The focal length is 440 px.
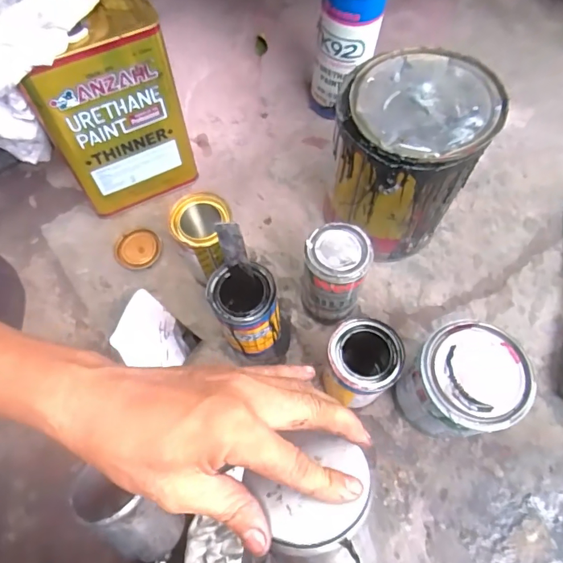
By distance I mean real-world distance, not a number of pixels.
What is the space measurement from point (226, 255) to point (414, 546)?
37.0cm

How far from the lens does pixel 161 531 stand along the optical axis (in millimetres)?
423

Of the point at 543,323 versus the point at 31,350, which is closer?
the point at 31,350

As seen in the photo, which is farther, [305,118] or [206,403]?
[305,118]

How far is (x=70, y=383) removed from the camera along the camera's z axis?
0.239 metres

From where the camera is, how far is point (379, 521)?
49.0 cm

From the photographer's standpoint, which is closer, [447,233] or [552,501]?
[552,501]

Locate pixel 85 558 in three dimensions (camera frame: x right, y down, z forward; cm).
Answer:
(-21.2, 29.9, 47.6)

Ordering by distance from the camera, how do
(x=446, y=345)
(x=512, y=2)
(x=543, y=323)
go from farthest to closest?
(x=512, y=2)
(x=543, y=323)
(x=446, y=345)

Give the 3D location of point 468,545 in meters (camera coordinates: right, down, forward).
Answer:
(0.200, 0.282, 0.481)

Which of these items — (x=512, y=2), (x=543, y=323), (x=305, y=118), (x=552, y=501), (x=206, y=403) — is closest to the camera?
(x=206, y=403)

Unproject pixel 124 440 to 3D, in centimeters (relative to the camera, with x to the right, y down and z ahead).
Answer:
(-8.1, 8.1, 22.6)

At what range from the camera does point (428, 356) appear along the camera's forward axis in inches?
17.18

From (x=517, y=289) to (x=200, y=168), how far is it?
491 millimetres

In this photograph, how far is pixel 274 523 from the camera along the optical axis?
0.256 meters

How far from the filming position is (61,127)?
1.679ft

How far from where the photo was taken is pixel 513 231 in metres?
0.637

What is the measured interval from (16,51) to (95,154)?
148 mm

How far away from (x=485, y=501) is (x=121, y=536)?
38.4 cm

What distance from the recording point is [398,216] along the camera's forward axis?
515mm

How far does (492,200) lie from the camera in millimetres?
654

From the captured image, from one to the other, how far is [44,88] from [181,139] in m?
0.191

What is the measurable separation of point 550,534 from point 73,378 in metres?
0.522
